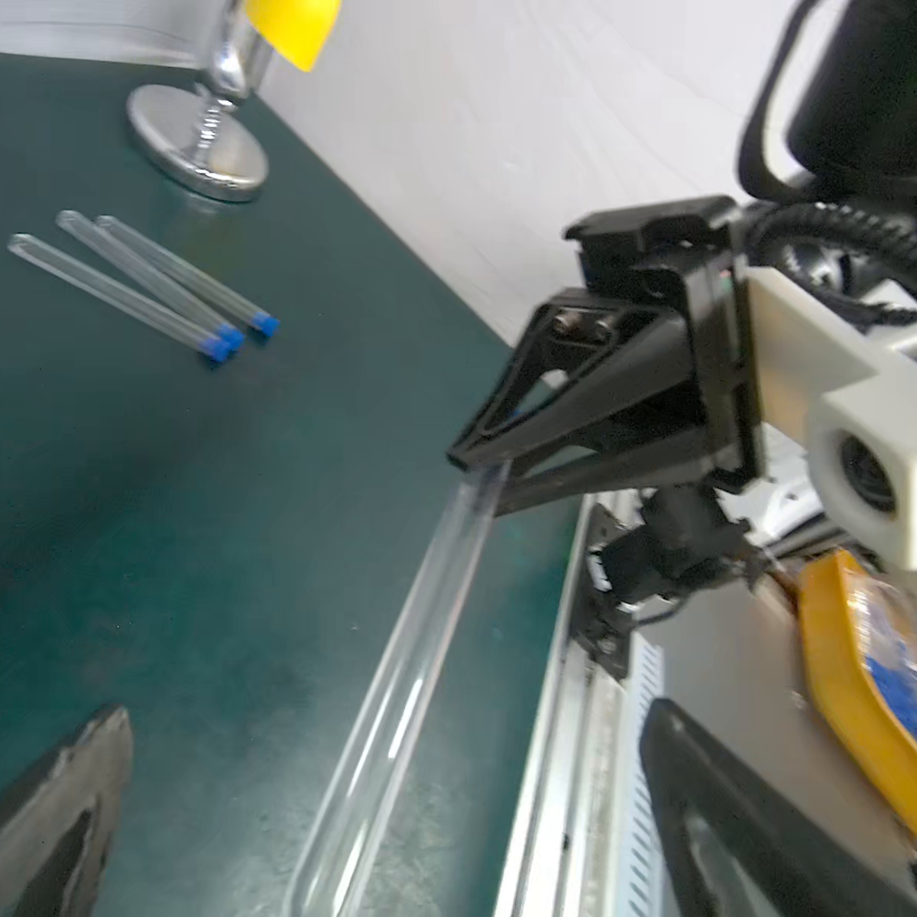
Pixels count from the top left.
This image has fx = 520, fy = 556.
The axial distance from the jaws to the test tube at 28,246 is 0.335 meters.
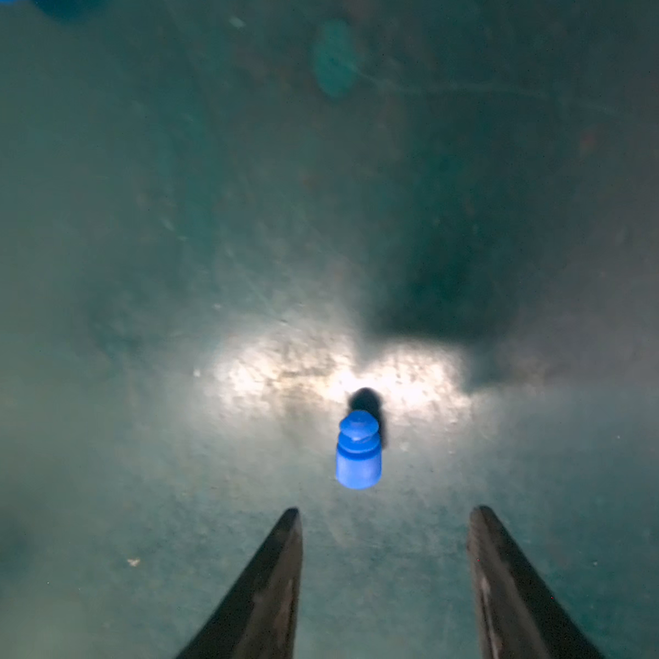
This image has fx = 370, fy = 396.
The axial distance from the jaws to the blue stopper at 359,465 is 0.027 meters.
